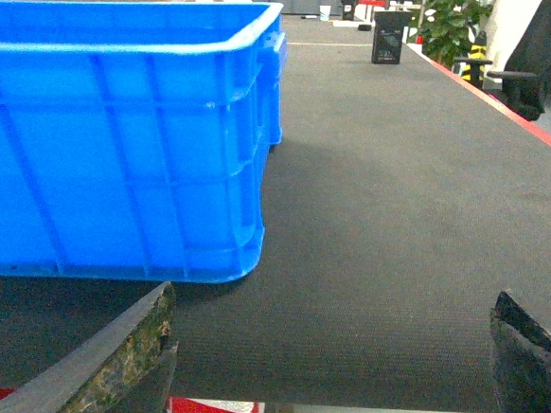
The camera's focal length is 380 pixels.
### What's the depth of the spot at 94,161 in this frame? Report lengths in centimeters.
23.6 centimeters

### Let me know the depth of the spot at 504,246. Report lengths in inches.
12.6 inches

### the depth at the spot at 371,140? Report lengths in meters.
0.546 meters

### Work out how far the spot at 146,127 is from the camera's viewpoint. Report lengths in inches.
8.7 inches

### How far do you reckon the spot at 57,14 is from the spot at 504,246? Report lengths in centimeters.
57.6 centimeters

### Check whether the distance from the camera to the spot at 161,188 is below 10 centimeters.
no

